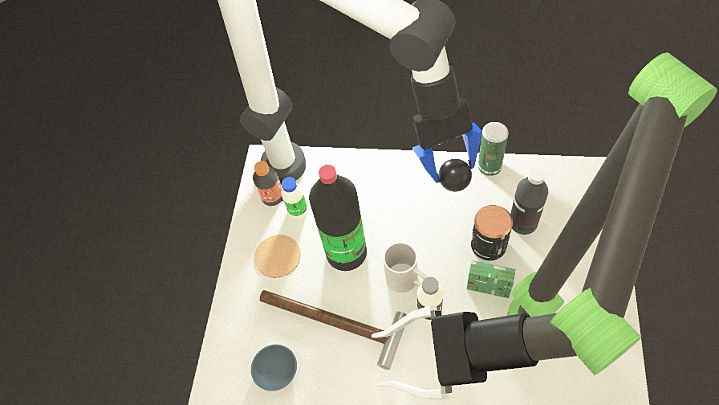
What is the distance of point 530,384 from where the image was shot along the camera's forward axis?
115.2cm

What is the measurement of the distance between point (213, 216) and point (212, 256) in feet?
0.562

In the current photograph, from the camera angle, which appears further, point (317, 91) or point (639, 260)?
point (317, 91)

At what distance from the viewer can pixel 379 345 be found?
1.215 metres

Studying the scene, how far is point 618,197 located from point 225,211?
1883mm

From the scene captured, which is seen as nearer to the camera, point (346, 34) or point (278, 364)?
point (278, 364)

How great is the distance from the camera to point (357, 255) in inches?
49.60

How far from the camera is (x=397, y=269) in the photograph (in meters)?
1.289

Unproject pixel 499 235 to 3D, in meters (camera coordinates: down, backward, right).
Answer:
(0.062, -1.192, 0.269)

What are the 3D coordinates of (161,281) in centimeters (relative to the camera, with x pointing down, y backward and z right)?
(28.8, -226.2, -72.0)

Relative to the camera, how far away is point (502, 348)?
2.267 ft

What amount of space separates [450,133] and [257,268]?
0.512 metres

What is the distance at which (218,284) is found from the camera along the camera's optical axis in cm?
131.3

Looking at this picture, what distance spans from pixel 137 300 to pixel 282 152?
3.847ft

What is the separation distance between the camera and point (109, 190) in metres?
2.489

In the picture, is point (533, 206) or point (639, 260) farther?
point (533, 206)

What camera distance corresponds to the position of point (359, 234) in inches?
47.66
